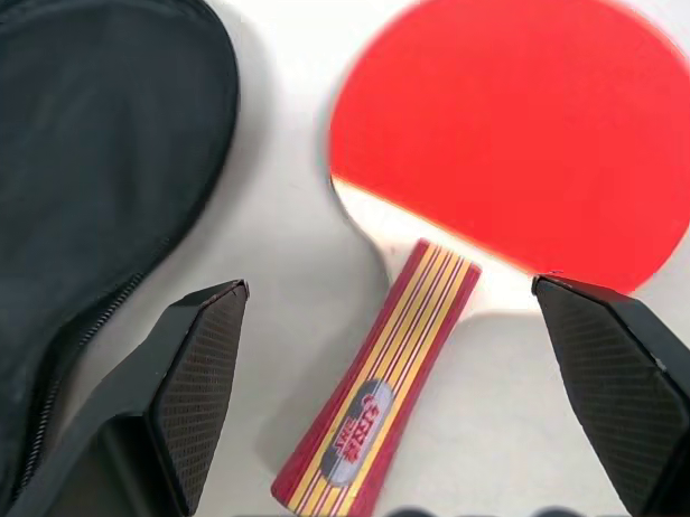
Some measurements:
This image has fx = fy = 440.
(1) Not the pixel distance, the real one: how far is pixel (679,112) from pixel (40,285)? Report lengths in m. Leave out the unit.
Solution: 0.288
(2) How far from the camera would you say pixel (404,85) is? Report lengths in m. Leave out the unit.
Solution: 0.202
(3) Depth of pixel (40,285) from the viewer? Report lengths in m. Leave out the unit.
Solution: 0.185
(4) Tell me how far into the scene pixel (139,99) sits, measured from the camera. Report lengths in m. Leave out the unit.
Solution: 0.212
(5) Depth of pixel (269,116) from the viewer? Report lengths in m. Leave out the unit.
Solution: 0.214
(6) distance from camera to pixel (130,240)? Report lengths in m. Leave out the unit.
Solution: 0.192
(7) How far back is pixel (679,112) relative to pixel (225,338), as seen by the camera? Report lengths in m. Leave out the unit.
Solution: 0.102
